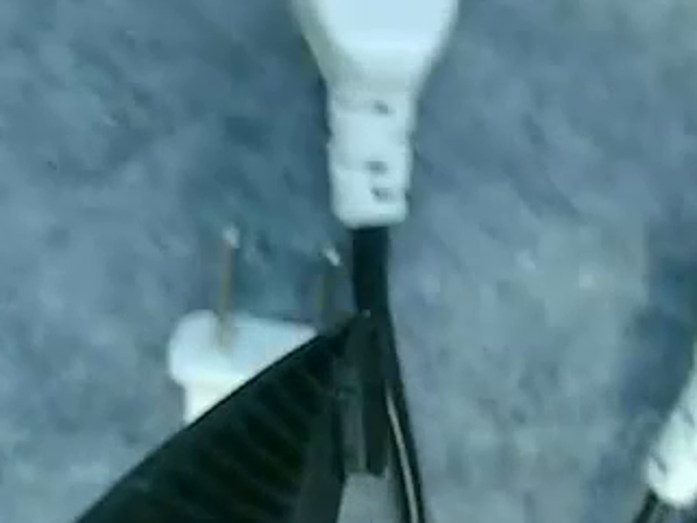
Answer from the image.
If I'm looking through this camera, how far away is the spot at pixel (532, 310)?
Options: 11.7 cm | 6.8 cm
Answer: 11.7 cm
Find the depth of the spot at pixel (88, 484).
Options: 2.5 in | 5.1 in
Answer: 5.1 in
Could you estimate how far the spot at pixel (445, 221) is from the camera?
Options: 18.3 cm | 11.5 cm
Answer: 11.5 cm
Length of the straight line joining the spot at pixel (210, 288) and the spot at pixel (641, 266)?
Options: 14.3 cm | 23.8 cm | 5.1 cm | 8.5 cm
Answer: 5.1 cm
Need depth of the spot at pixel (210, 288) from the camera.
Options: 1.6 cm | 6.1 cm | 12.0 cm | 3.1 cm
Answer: 12.0 cm
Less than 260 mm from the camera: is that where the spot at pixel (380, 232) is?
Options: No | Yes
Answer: Yes
